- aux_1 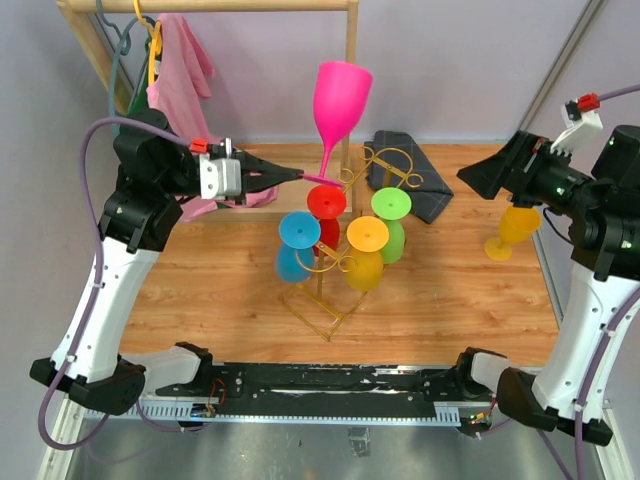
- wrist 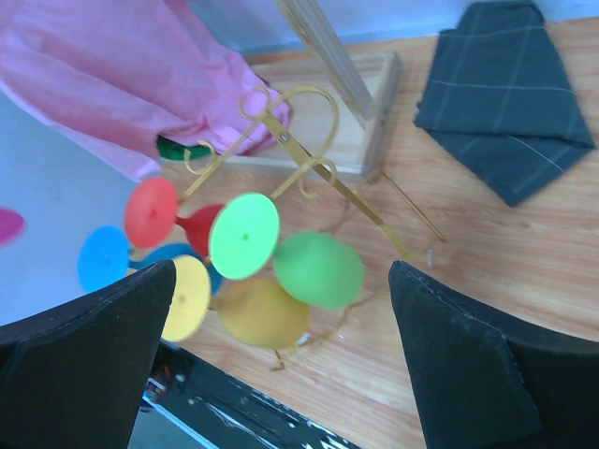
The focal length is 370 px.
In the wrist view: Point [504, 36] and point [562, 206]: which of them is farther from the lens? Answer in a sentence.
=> The farther one is point [504, 36].
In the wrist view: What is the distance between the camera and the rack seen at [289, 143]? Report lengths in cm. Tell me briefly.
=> 31.9 centimetres, roughly.
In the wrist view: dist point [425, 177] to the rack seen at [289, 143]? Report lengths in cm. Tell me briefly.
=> About 35.1 centimetres apart.
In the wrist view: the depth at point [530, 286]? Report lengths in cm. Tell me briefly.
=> Close to 47.7 centimetres.
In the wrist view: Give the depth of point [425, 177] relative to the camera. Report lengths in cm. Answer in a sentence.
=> Point [425, 177] sits about 59.5 centimetres away.
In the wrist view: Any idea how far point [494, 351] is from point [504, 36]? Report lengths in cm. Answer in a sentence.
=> That's roughly 65.5 centimetres.
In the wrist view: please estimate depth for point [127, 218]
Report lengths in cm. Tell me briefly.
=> 38.3 centimetres from the camera.
